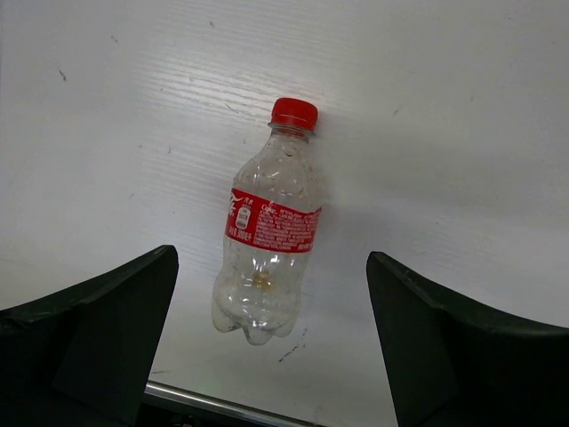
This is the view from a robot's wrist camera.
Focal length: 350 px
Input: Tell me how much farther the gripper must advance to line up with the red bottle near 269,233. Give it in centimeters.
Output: Approx. 4.4 centimeters
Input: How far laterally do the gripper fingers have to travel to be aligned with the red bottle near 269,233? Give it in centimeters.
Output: 0.3 centimeters to the left
